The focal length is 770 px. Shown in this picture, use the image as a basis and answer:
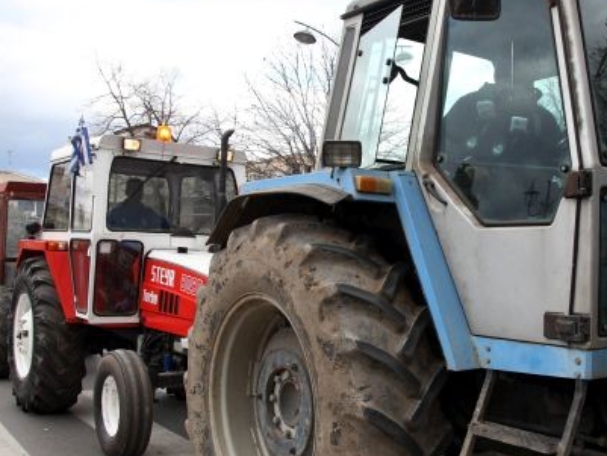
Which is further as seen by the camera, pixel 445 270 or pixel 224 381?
pixel 224 381

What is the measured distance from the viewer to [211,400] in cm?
395

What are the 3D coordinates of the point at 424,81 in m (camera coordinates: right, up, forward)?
(0.52, 0.63, 3.25)

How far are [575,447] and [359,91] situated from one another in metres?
1.96

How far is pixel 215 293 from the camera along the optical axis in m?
3.87

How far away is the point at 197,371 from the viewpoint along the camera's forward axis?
3.98 m

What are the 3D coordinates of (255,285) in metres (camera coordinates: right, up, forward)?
(-0.21, -0.26, 3.54)

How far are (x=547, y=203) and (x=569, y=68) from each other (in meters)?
0.49

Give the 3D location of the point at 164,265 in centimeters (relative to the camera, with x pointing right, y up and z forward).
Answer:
(-118, -32, 683)

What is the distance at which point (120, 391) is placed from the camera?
5.90 meters

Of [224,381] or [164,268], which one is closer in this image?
[224,381]

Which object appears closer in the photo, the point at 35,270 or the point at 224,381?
the point at 224,381

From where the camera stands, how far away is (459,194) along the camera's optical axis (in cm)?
308

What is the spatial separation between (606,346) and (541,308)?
10.5 inches

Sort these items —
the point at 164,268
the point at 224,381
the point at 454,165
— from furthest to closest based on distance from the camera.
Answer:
the point at 164,268
the point at 224,381
the point at 454,165

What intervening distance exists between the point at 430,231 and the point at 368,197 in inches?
11.4

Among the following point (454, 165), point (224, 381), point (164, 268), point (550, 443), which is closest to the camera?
point (550, 443)

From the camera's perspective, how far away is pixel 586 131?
102 inches

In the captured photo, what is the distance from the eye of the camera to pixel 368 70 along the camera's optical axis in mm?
3746

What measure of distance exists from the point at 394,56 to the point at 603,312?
64.2 inches

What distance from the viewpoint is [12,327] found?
26.8 feet

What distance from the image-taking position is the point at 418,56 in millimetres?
3488

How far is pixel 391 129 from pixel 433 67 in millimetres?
421
